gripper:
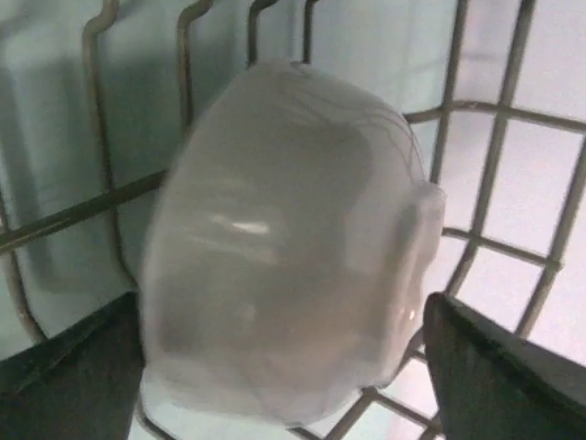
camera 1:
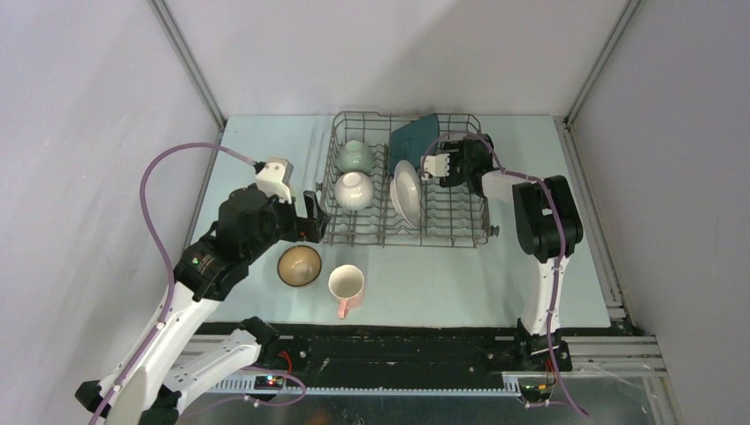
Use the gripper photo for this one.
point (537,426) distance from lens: 7.9 centimeters
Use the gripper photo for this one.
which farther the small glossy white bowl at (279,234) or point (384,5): Point (384,5)
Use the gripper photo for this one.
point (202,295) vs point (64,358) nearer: Point (64,358)
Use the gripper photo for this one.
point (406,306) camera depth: 13.8 centimeters
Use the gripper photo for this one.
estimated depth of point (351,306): 12.7 centimeters
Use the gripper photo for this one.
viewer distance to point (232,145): 12.4 centimeters
